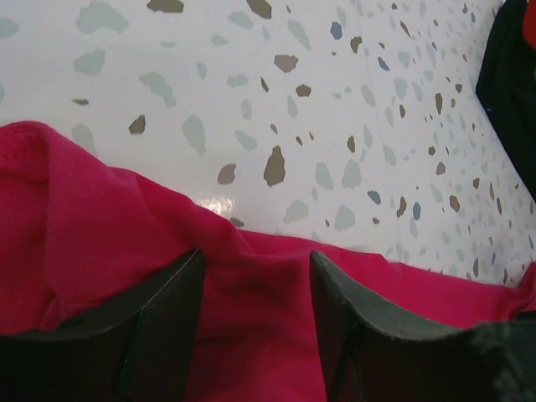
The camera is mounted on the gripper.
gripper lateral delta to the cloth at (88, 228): Left 2.3 in
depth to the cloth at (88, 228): 4.6 in
